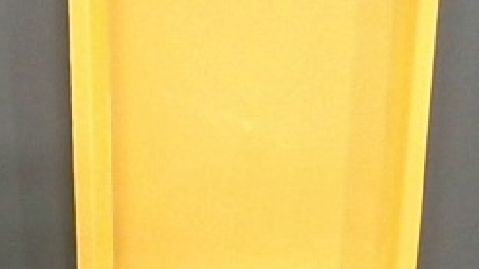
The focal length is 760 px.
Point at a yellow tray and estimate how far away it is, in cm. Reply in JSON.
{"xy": [256, 41], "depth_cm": 57.3}
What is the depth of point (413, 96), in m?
0.556
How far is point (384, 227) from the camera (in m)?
0.602
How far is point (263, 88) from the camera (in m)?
0.581
